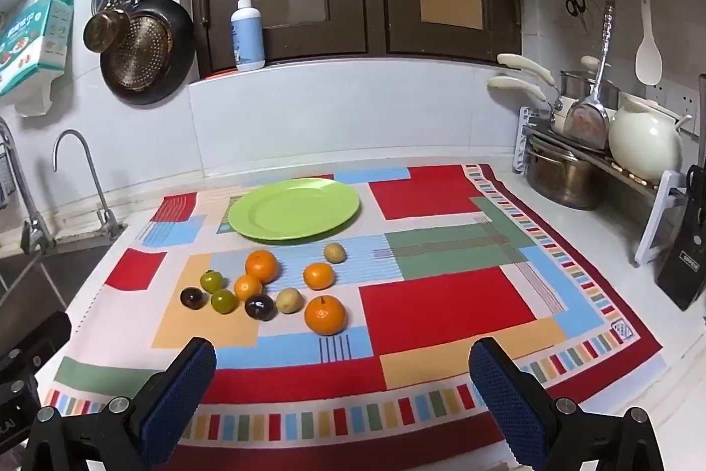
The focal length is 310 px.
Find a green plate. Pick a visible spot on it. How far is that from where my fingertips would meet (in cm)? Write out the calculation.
Where the fingertips would meet: at (345, 332), depth ≈ 12.9 cm
Green plate: at (292, 209), depth ≈ 52.3 cm
Forward = object depth - fingertip depth = 52.3 - 12.9 = 39.4 cm
Right of the fingertips ≈ -8.8 cm
Down from the fingertips ≈ -10.2 cm
Distance = sqrt(forward^2 + right^2 + down^2) = sqrt(39.4^2 + (-8.8)^2 + (-10.2)^2) = 41.6 cm
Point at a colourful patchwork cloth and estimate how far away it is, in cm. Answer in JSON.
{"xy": [450, 263], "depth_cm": 38.3}
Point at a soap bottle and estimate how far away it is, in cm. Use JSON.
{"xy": [244, 22], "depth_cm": 44.4}
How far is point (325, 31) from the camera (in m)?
0.527
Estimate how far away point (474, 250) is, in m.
0.402
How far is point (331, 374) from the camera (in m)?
0.259
